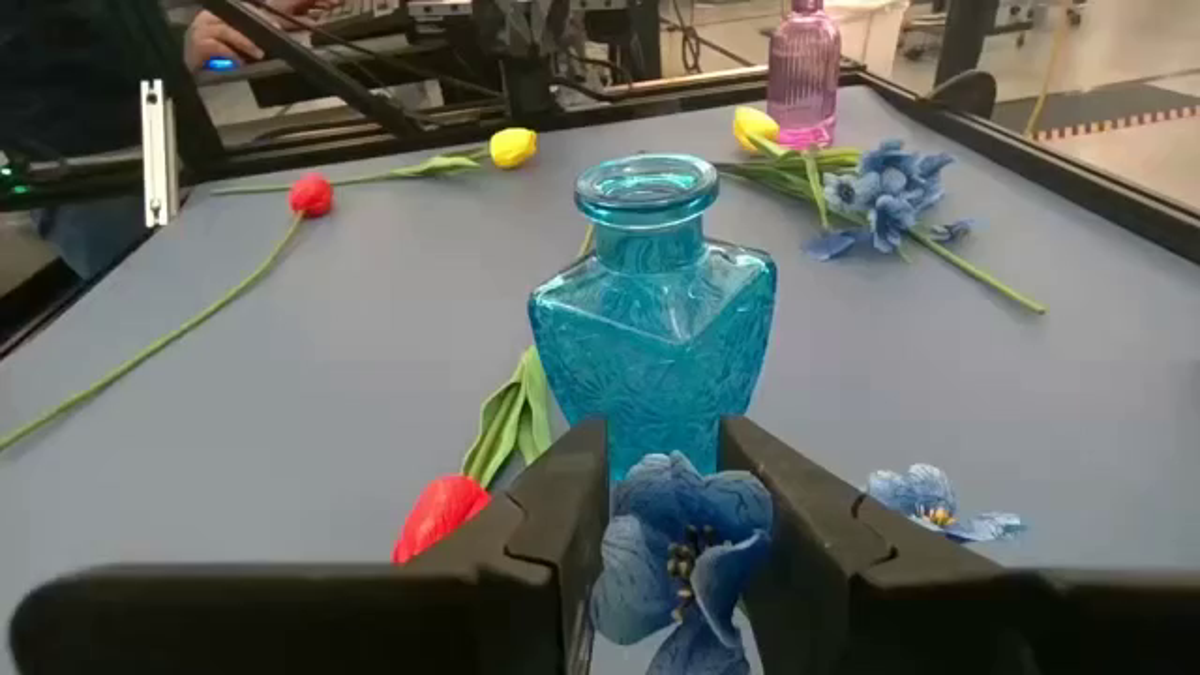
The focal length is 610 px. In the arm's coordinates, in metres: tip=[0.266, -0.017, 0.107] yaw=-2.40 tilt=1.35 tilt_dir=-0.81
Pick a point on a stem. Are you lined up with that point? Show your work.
Stem: at (927, 242)
Going straight down, the gripper lands: below the picture
Error right in the picture ≈ 0.184 m
Error up in the picture ≈ 0.281 m
Picture right, in the arm's axes = (cos(yaw), sin(yaw)) = (cos(-2.40), sin(-2.40)) = (-0.737, -0.675)
Picture up, in the arm's axes = (-sin(yaw), cos(yaw)) = (0.675, -0.737)
Move = error right × picture right + error up × picture up = 0.184 × (-0.737, -0.675) + 0.281 × (0.675, -0.737) = (0.054, -0.331) m
New position = tip + move = (0.266, -0.017) + (0.054, -0.331) = (0.320, -0.348) m
Distance to move = √(0.054² + (-0.331)²) = 0.335 m
Lined up (within 0.02 m)? 0.335 ≥ 0.02, so no
